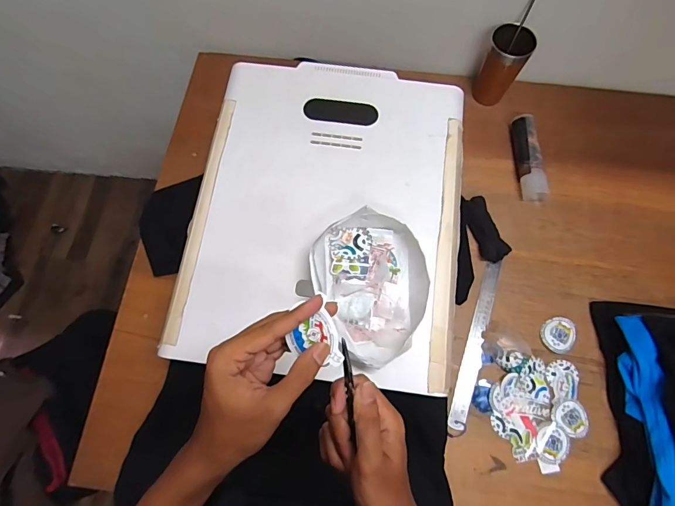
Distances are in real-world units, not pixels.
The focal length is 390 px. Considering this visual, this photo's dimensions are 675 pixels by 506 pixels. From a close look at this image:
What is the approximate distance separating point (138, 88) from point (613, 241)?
1881 millimetres

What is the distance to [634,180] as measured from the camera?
0.837m

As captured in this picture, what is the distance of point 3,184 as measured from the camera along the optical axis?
5.836 feet

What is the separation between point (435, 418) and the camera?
60.0 cm

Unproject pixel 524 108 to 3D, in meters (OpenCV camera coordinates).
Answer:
(0.405, -0.313, 0.849)

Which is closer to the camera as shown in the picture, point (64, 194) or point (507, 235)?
point (507, 235)

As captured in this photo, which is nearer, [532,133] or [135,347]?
[135,347]

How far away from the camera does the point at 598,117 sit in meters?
0.870

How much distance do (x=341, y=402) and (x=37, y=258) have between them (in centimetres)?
175.0

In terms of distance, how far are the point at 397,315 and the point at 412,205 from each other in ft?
0.558

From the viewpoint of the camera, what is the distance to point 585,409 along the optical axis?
2.189 feet

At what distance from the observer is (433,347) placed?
53.7 cm

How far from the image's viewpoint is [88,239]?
163.7 cm

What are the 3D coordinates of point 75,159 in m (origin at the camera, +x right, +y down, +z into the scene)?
(-1.186, -0.421, 1.771)

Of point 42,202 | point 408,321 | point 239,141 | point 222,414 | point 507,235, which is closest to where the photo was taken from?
point 222,414

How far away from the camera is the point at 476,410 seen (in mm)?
664

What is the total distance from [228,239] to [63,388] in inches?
20.52

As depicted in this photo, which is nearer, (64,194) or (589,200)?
(589,200)

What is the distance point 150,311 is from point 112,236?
110.9 cm

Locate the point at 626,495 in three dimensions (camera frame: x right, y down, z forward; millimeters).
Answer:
(447, 375, 605)

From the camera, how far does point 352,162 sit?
24.32 inches

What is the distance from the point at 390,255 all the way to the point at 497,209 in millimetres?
320

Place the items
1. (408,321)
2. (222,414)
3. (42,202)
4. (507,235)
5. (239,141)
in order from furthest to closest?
1. (42,202)
2. (507,235)
3. (239,141)
4. (408,321)
5. (222,414)
